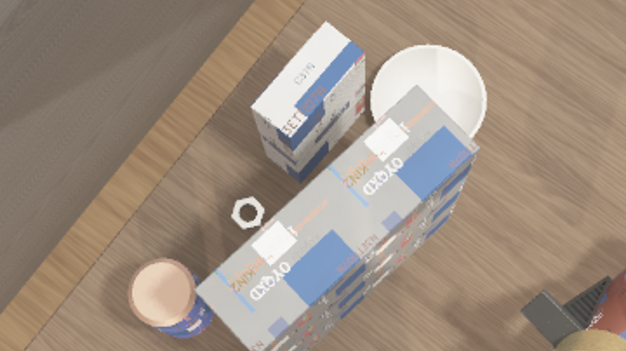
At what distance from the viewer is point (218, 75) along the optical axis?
6.656ft

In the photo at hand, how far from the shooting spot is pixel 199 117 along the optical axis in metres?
2.02

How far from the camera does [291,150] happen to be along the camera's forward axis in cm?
96.9

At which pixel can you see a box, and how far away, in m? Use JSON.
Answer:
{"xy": [312, 101], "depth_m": 0.929}

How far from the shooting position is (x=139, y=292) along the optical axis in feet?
3.11

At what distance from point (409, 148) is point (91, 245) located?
4.114 feet

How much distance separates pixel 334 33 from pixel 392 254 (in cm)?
17.3

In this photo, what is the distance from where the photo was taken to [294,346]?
930 mm

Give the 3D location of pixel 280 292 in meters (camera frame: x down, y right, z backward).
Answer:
(0.075, -0.021, -0.790)

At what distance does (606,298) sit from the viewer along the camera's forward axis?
948mm

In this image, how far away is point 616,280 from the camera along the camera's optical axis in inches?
37.33

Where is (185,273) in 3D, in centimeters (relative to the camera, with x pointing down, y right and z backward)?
(7.6, -9.8, -95.1)

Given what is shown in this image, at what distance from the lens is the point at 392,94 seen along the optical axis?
43.43 inches
